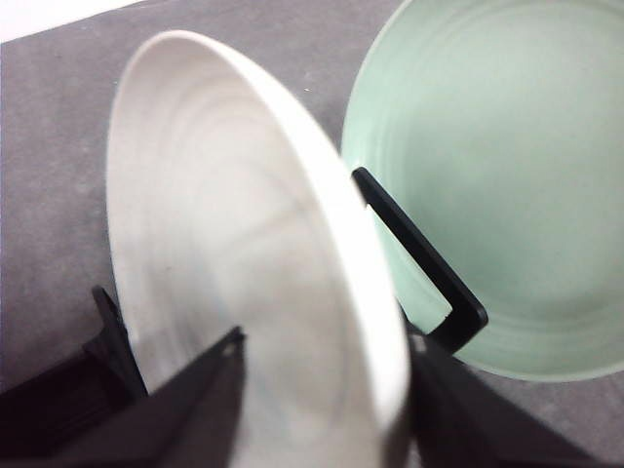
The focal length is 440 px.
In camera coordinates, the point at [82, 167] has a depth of 13.0in.
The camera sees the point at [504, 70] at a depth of 8.6in.
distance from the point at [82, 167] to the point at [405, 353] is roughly 12.3in
